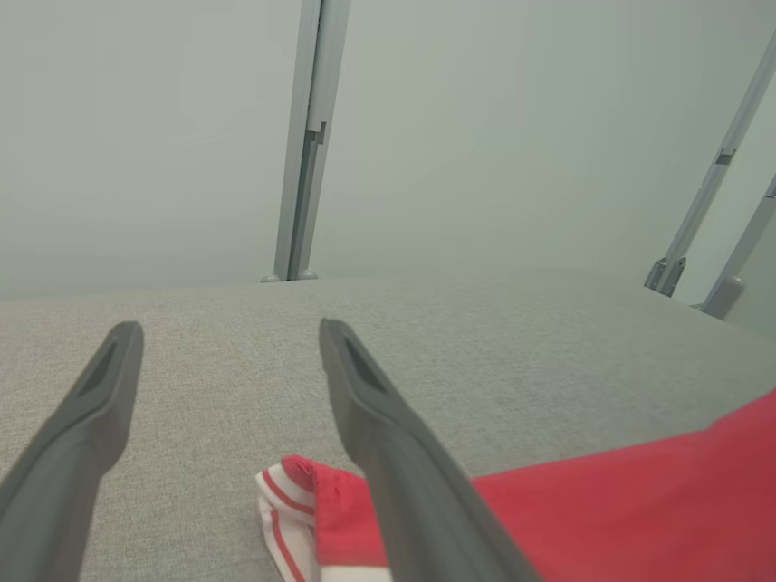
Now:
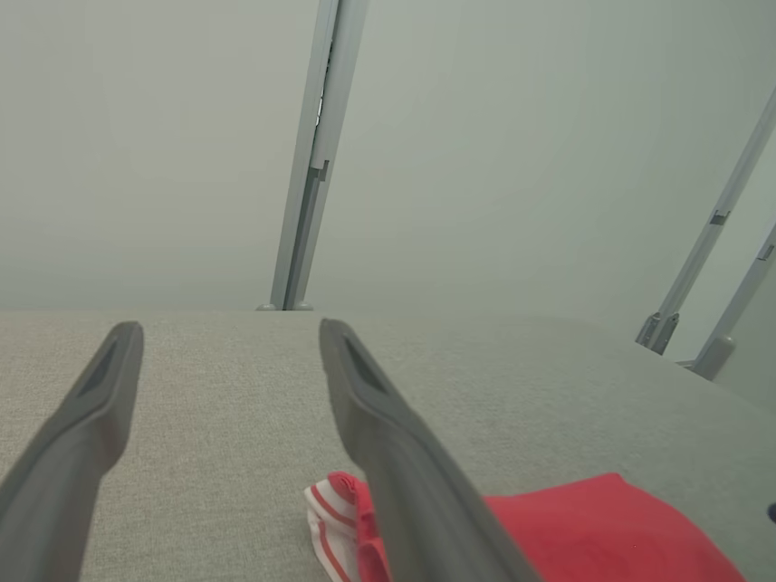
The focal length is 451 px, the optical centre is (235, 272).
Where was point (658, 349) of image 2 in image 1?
[667, 293]
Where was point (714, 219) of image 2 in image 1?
[720, 159]
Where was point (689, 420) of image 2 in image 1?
[712, 364]
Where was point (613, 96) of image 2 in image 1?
[615, 36]
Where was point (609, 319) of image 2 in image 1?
[616, 267]
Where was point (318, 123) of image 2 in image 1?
[313, 84]
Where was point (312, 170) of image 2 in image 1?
[309, 133]
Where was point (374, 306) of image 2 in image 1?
[380, 269]
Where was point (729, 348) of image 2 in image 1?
[738, 288]
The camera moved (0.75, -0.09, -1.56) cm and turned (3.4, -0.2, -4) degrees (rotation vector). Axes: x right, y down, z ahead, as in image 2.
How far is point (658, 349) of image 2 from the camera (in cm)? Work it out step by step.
Same point in image 1: (667, 293)
Lens distortion: too large to triangulate
Depth by eye ≈ 103.2 cm
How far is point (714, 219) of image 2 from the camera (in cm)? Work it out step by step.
Same point in image 1: (720, 159)
Lens distortion: too large to triangulate
Depth by eye ≈ 96.0 cm
